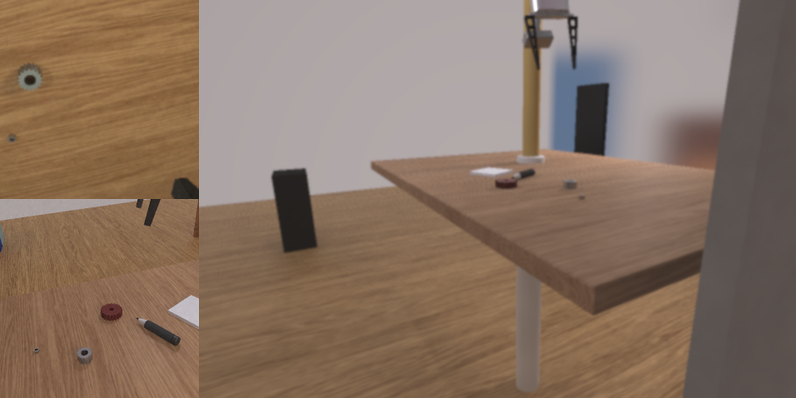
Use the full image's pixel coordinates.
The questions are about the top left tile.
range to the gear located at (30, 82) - 34.4 centimetres
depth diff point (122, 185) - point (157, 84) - 9.9 centimetres
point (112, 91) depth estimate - 38.4 centimetres
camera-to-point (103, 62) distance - 35.9 centimetres
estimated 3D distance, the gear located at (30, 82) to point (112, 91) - 10.1 centimetres
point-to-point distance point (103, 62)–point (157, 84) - 7.8 centimetres
